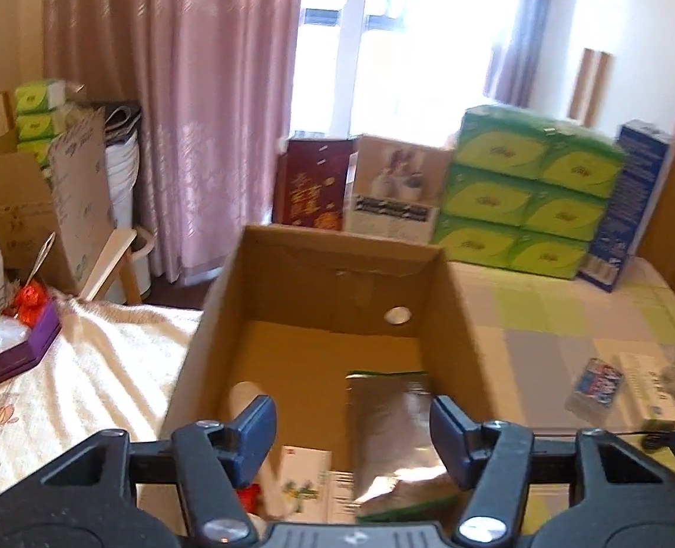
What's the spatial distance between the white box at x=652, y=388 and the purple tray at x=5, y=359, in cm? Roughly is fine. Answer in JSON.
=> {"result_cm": 107}
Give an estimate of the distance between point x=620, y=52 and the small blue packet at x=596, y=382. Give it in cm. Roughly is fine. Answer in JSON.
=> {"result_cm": 85}
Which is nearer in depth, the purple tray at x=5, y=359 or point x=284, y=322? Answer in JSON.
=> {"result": "point x=284, y=322"}
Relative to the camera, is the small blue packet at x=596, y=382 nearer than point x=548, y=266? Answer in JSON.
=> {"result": true}
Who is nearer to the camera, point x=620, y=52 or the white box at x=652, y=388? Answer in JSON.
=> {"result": "white box at x=652, y=388"}
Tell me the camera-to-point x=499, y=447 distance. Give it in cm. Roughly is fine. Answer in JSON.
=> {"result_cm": 9}
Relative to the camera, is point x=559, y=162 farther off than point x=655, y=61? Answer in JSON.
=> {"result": false}
